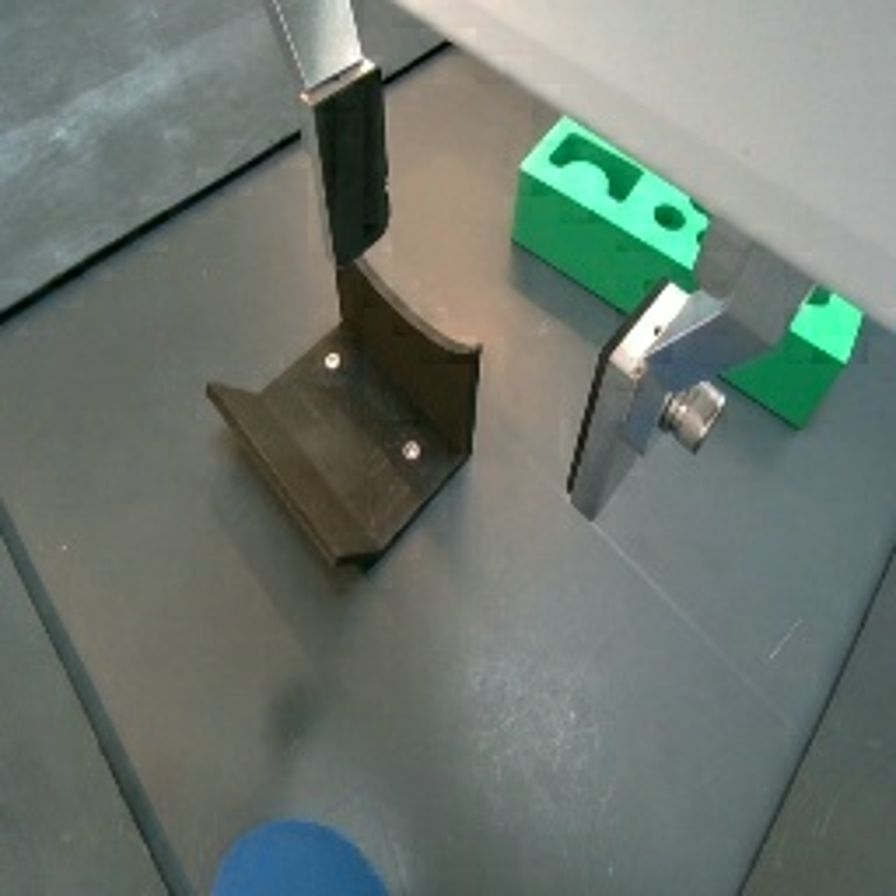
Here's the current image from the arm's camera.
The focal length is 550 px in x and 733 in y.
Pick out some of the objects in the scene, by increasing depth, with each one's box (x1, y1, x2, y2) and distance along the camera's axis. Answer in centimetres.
- black plastic bracket: [206, 262, 480, 567], 34.8 cm
- green block: [511, 119, 861, 427], 37.5 cm

